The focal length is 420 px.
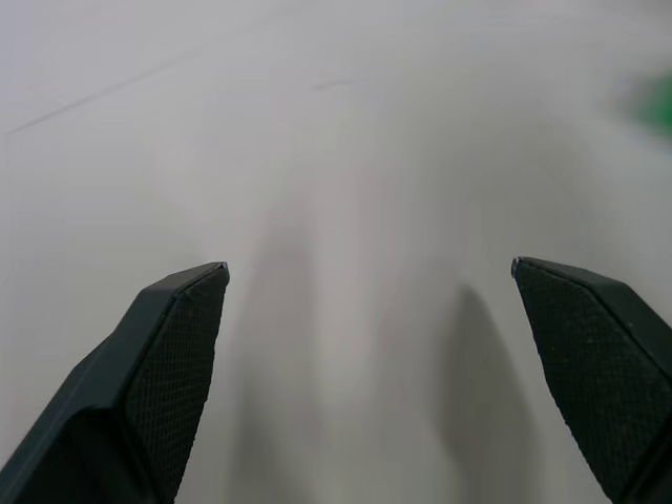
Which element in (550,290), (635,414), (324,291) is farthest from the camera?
(324,291)

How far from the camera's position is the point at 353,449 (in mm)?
98

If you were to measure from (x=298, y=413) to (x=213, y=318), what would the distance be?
0.033 metres

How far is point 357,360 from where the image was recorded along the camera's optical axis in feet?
0.355

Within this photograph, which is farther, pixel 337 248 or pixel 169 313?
pixel 337 248

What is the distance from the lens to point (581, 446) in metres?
0.073

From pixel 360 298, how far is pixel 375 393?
0.026 meters

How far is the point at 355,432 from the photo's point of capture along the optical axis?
100 mm

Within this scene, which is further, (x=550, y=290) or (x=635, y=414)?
(x=550, y=290)

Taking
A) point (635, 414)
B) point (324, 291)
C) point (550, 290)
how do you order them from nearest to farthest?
point (635, 414)
point (550, 290)
point (324, 291)

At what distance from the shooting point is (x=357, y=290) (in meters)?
0.117

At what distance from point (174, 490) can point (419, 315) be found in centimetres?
7.0

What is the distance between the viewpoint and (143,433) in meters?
0.059

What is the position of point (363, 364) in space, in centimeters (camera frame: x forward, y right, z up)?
(10.7, 0.7, -2.9)

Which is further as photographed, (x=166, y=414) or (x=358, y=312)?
(x=358, y=312)

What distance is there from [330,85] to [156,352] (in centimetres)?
13.0

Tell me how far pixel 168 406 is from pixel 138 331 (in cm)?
1.3

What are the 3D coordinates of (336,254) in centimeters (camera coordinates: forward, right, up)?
(12.2, 0.0, 0.0)

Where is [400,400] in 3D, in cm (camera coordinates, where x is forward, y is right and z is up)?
(10.3, 1.6, -3.7)

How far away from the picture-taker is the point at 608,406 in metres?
0.065

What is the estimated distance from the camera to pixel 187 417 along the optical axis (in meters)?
0.072

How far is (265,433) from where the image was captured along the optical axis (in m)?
0.100
